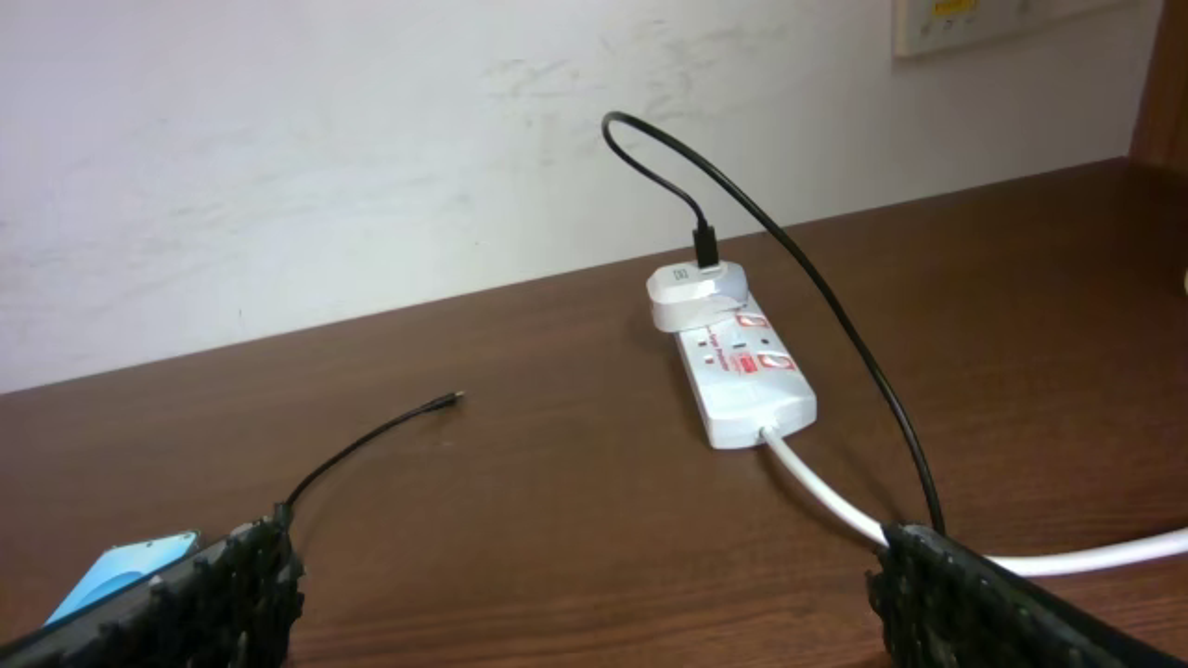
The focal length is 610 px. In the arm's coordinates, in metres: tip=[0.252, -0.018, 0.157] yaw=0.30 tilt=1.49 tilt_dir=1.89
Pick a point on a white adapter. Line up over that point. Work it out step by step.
White adapter: at (698, 295)
Where the gripper would land: below the picture
Error right in the picture ≈ 0.049 m
Error up in the picture ≈ 0.311 m
Picture right, in the arm's axes = (cos(yaw), sin(yaw)) = (cos(0.30), sin(0.30)) = (0.955, 0.296)
Picture up, in the arm's axes = (-sin(yaw), cos(yaw)) = (-0.296, 0.955)
Move = error right × picture right + error up × picture up = 0.049 × (0.955, 0.296) + 0.311 × (-0.296, 0.955) = (-0.045, 0.312) m
Goal = tip + move = (0.252, -0.018) + (-0.045, 0.312) = (0.207, 0.294) m
Distance to move = √((-0.045)² + 0.312²) = 0.315 m
Lined up before moving (within 0.02 m)? 0.315 ≥ 0.02, so no
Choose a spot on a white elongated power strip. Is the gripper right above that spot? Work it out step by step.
White elongated power strip: at (752, 390)
Where the gripper would land: below the picture
Error right in the picture ≈ 0.065 m
Error up in the picture ≈ 0.227 m
Picture right, in the arm's axes = (cos(yaw), sin(yaw)) = (cos(0.30), sin(0.30)) = (0.955, 0.296)
Picture up, in the arm's axes = (-sin(yaw), cos(yaw)) = (-0.296, 0.955)
Move = error right × picture right + error up × picture up = 0.065 × (0.955, 0.296) + 0.227 × (-0.296, 0.955) = (-0.005, 0.236) m
Goal = tip + move = (0.252, -0.018) + (-0.005, 0.236) = (0.247, 0.218) m
Distance to move = √((-0.005)² + 0.236²) = 0.236 m
Lined up (within 0.02 m)? 0.236 ≥ 0.02, so no
